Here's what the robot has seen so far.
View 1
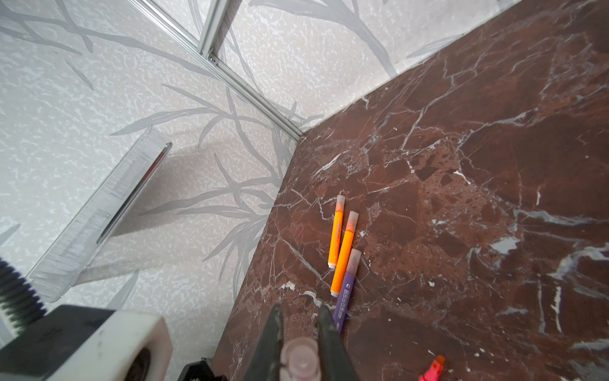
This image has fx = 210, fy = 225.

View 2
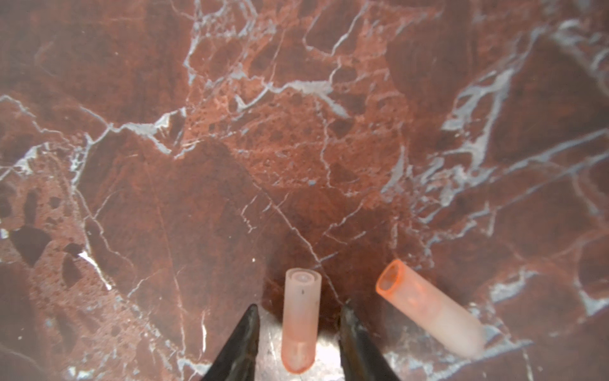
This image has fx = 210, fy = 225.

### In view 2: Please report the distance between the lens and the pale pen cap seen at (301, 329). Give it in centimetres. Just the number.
9.1

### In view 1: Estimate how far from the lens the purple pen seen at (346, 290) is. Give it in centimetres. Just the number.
31.3

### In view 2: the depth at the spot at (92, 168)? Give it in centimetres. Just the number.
11.8

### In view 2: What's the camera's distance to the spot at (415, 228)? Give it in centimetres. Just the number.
9.0

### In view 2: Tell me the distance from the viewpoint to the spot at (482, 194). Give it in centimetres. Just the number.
8.5

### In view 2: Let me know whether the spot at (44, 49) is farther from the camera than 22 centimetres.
No

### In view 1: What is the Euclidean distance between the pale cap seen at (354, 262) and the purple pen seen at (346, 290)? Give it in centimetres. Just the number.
4.0

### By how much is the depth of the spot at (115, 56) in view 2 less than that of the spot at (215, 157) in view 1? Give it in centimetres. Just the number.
55.5

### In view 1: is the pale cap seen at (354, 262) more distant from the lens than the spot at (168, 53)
No

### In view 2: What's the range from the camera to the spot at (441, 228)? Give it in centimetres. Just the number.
8.8

